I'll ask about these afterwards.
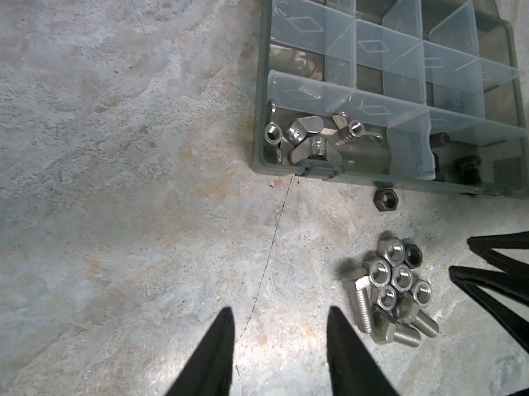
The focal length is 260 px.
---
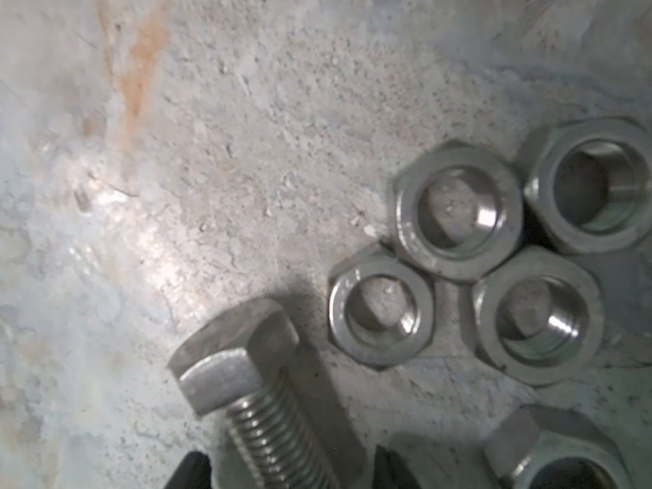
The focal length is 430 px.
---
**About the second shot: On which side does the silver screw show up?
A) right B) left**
B

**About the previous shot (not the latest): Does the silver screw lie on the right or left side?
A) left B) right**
B

